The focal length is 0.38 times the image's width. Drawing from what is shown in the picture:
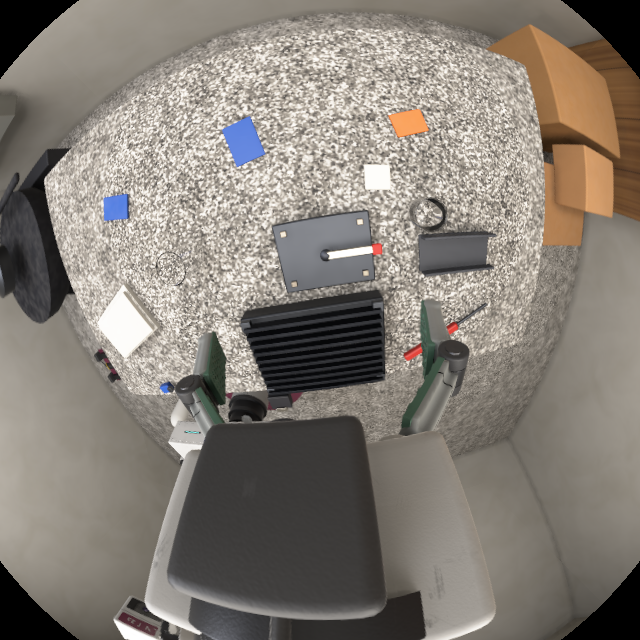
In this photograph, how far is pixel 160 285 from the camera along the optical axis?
1.604ft

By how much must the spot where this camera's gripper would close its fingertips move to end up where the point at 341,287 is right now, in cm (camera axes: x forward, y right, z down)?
(34.4, 4.7, -7.6)

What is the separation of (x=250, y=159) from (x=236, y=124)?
0.082 meters

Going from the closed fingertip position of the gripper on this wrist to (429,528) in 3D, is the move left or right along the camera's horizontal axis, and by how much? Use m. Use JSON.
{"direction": "right", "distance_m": 0.024}

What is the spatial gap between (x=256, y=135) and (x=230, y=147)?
2.13 inches

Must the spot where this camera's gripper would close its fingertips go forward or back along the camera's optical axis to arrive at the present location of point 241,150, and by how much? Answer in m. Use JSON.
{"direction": "forward", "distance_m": 0.198}

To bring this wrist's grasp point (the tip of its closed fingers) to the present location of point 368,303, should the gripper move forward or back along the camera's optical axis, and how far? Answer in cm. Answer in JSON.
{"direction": "forward", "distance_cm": 31.3}

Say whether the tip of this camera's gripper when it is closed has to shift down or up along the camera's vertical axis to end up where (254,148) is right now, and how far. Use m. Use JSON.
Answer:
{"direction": "up", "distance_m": 0.323}

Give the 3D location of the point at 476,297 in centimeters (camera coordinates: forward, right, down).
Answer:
(51.3, 39.0, -5.6)

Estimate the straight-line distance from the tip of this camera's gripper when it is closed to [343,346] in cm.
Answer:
35.7

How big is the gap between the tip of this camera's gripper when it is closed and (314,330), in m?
0.315

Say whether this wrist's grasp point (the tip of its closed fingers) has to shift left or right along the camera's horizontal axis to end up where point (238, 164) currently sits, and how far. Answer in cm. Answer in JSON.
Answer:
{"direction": "left", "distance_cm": 15.1}

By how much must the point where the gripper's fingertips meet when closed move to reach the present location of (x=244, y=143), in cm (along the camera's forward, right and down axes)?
(19.1, -13.8, -33.5)

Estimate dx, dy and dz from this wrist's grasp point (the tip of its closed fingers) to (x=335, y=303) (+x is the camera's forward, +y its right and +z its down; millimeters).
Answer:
(317, 32, -40)

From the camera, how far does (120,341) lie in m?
0.533

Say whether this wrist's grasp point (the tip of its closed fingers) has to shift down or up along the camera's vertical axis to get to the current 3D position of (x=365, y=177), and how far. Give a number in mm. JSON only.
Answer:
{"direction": "up", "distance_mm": 270}

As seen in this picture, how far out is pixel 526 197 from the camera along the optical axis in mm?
378

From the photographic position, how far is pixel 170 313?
0.527 meters

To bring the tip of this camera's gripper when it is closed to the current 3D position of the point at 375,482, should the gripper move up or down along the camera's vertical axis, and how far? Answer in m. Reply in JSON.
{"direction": "down", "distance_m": 0.030}
